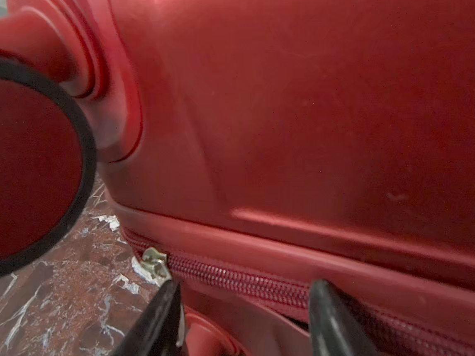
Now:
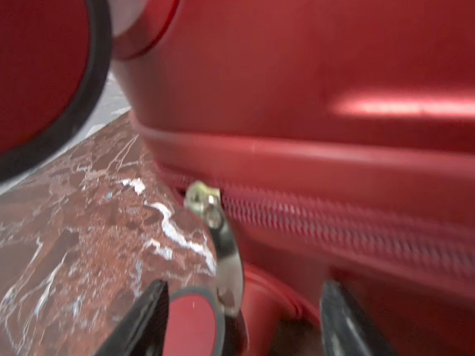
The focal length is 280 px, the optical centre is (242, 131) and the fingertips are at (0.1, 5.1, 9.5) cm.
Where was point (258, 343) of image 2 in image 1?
out of view
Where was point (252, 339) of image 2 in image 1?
out of view
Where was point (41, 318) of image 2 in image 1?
[11, 348]
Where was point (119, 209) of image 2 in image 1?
[93, 245]
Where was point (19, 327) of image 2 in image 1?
out of view
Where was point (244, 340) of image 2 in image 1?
out of view
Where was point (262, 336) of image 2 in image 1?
out of view
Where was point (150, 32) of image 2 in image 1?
[123, 151]
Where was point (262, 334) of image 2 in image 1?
out of view
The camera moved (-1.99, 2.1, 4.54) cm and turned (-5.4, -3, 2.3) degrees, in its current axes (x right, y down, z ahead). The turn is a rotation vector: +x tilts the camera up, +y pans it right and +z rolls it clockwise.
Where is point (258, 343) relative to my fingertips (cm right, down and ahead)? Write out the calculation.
In image 1: out of view, so can't triangulate
Depth: about 13.4 cm
Right of the camera: about 0.8 cm
Down from the camera: about 9.5 cm
From the fingertips = (right, down, depth) - fingertips = (0.8, 9.5, 13.4) - (0.1, 5.1, 9.5) = (0.7, 4.4, 3.9) cm
Between the fingers? no
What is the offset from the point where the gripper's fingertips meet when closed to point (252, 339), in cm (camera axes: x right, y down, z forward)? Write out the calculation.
In image 1: out of view, so can't triangulate
Depth: about 13.3 cm
Right of the camera: about 0.4 cm
Down from the camera: about 9.2 cm
From the fingertips = (right, down, depth) - fingertips = (0.4, 9.2, 13.3) - (0.1, 5.1, 9.5) = (0.3, 4.1, 3.8) cm
Between the fingers? no
